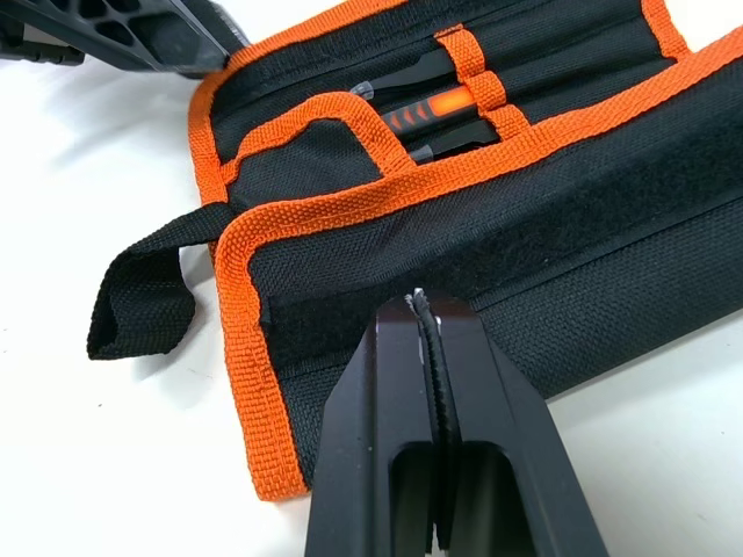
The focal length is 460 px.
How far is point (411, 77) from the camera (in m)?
0.151
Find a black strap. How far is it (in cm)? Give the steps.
Location: (139, 297)
Edge pixels: (113, 262), (191, 294)
Size in pixels = √((191 - 113)² + (294 - 262)²) = 84 px
Physical size ≈ 2.2 cm
Distance from the camera = focal length · physical size / size in pixels = 460 · 2.2 / 84 = 12.0 cm
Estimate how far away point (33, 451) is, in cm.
12.0
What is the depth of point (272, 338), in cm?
10.8
